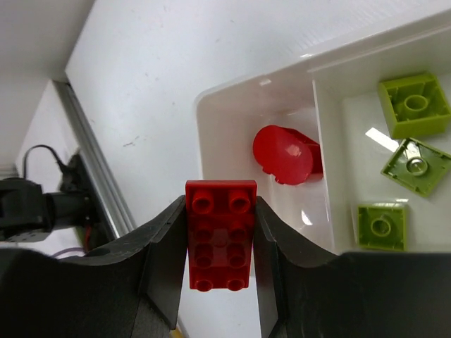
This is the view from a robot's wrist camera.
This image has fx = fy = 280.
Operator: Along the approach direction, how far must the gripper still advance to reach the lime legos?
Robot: Approx. 7.5 cm.
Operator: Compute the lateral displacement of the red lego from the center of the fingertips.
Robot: 0.1 cm to the right.
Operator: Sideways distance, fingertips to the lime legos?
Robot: 13.1 cm to the right.
